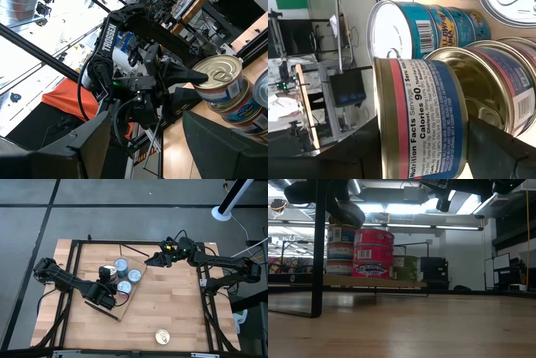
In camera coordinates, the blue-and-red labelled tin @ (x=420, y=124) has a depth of 0.08 m.
